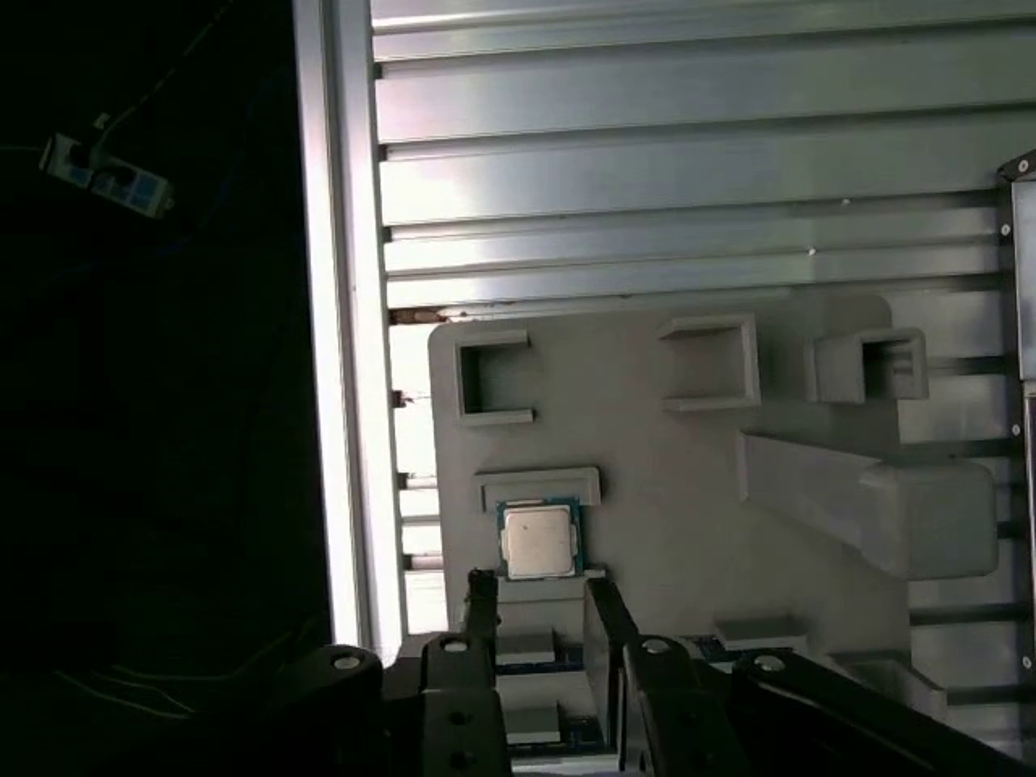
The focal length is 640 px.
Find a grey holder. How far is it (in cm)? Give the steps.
Location: (858, 373)
Opposite edges: (806, 371), (925, 362)
Apparent size = sqrt((925 - 806)**2 + (371 - 362)**2) = 119 px
Real size ~ 4.9 cm
Depth = focal length * real size / apparent size = 640 * 4.9 / 119 = 26.4 cm
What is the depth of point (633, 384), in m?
0.300
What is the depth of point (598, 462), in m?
0.302
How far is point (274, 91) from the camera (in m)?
1.158
